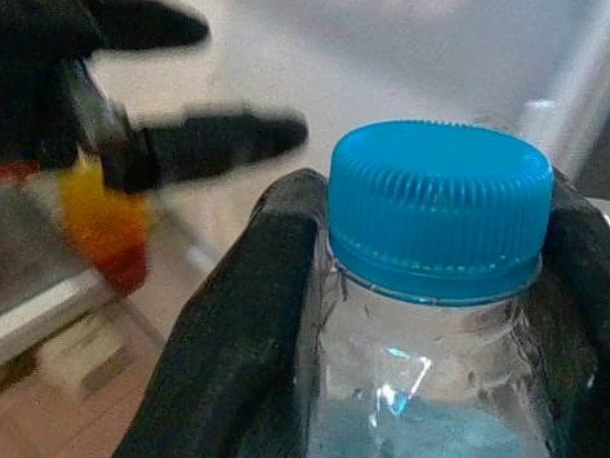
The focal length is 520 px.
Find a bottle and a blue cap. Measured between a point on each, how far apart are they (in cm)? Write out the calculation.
Bottle: pixel (428, 386), depth: about 7.1 cm
Blue cap: pixel (440, 205), depth: about 6.1 cm
Difference across the image: about 2.6 cm
Depth difference = 7.1 - 6.1 = 1.0 cm
Total distance = sqrt(difference across the image^2 + depth difference^2) = sqrt(2.6^2 + 1.0^2) = 2.8 cm
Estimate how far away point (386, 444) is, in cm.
7.3
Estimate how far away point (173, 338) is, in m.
0.06
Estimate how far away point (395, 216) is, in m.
0.06
